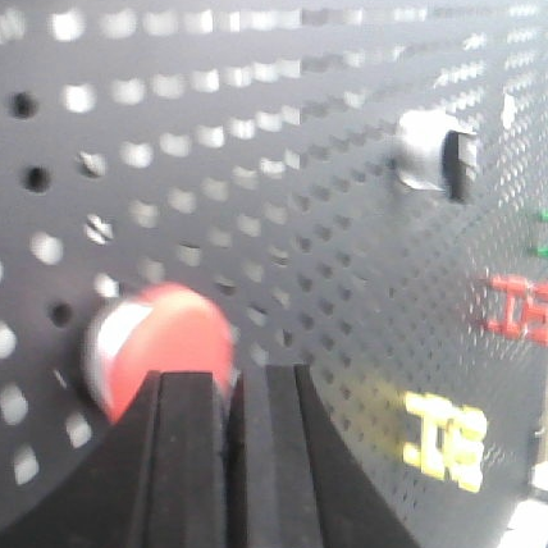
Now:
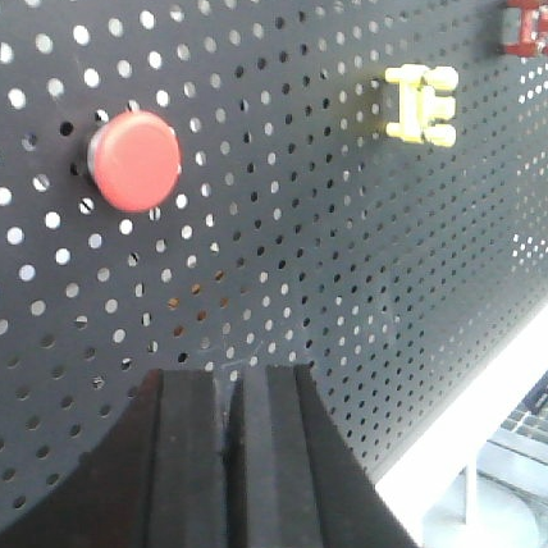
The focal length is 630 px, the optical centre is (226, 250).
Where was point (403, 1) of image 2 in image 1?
[418, 324]
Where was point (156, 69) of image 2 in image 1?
hidden
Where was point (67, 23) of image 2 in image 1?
out of view
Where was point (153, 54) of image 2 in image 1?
hidden
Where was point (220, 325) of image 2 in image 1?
out of view
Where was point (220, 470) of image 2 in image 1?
on the gripper
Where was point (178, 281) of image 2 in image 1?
out of view
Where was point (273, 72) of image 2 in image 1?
hidden
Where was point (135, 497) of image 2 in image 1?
on the gripper
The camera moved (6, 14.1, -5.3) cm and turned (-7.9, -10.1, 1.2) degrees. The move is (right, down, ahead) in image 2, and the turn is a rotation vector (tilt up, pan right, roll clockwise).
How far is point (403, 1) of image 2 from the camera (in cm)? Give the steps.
Match in image 1: (418, 324)
Lens distortion: small
Corrected for the turn = (418, 324) rotated by (7.9, 10.1, -1.2) degrees = (547, 233)
Shift in y = 233 - 1 = 232 px
Pixels from centre = 233 - 250 = -17 px
Depth = (focal length * move down - pixels from centre * move ahead) / shift = (630 * 14.1 - (-17) * (-5.3)) / 232 = (8883 - 90.1) / 232 = 8792.9 / 232 = 37.9 cm
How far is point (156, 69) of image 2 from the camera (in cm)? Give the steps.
Match in image 1: hidden, so can't triangulate
Estimated depth: about 26.8 cm
